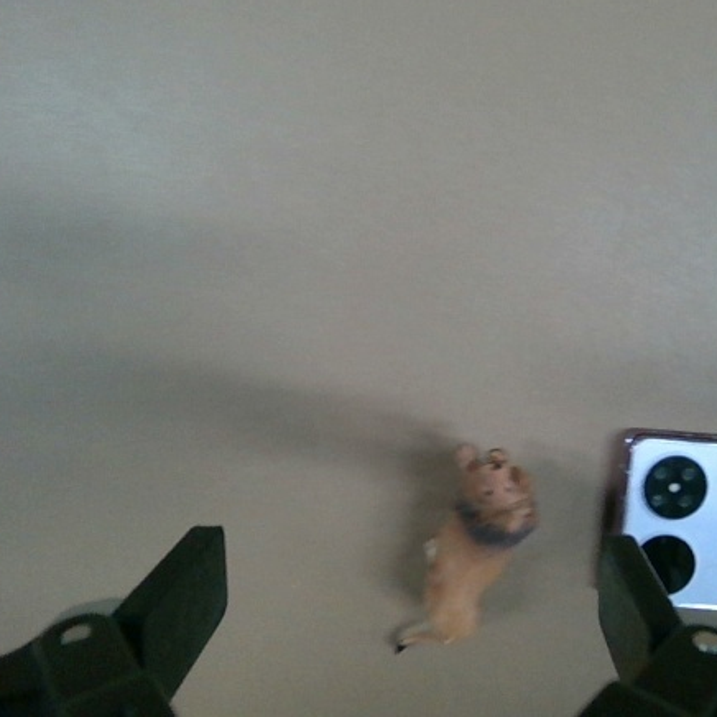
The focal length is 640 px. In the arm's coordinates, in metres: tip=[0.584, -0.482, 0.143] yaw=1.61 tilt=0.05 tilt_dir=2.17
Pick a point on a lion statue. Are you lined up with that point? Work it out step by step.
Lion statue: at (474, 545)
Going straight down, the gripper lands at: (421, 438)
Gap right in the picture ≈ 0.021 m
Gap up in the picture ≈ -0.030 m
Picture right, in the arm's axes = (cos(yaw), sin(yaw)) = (cos(1.61), sin(1.61)) = (-0.039, 0.999)
Picture up, in the arm's axes = (-sin(yaw), cos(yaw)) = (-0.999, -0.039)
Move = gap right · picture right + gap up · picture up = 0.021 · (-0.039, 0.999) + (-0.030) · (-0.999, -0.039) = (0.029, 0.022) m
Goal = tip + move = (0.584, -0.482) + (0.029, 0.022) = (0.613, -0.460) m
Length of the move = √(0.029² + 0.022²) = 0.036 m
Lined up (within 0.02 m)? 0.036 ≥ 0.02, so no
